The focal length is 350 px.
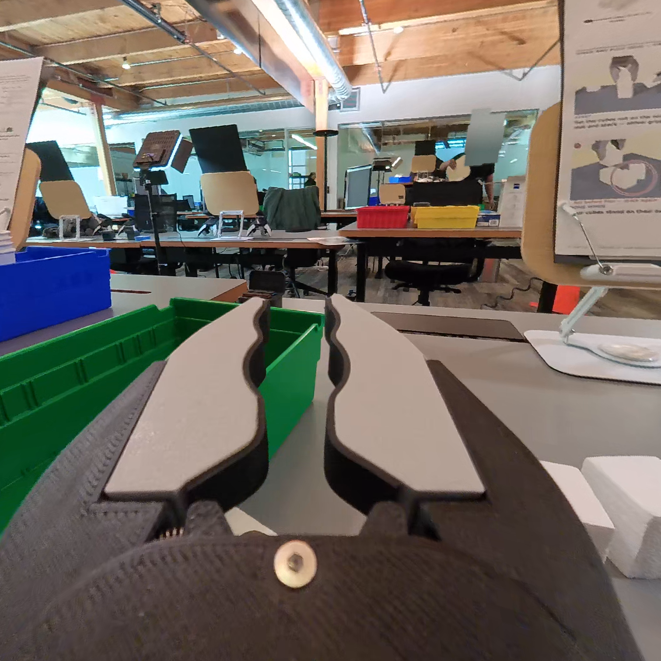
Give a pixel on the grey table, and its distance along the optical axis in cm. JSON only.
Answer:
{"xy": [518, 413], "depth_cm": 39.7}

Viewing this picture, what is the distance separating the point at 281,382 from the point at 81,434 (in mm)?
218

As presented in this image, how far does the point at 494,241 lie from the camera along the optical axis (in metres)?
1.987

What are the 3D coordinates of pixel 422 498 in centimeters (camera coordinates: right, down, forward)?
(1.6, 3.0, 6.5)

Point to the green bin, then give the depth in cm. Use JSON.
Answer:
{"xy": [18, 413], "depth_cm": 27.1}

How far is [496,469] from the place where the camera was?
0.231ft

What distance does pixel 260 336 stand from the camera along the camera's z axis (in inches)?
4.00

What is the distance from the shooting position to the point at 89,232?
2514mm

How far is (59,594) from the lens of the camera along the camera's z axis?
0.048 metres

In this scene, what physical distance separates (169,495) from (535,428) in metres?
0.394

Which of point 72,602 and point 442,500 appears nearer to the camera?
point 72,602

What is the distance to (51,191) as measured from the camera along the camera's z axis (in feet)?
6.806

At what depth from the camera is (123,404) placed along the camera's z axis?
0.077 m

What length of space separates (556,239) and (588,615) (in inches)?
18.71

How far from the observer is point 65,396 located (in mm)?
304

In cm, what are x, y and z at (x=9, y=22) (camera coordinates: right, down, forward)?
(-415.6, -397.5, 413.9)

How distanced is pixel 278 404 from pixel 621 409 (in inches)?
14.81

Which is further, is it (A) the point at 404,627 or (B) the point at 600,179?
(B) the point at 600,179

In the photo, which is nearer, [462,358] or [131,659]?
[131,659]
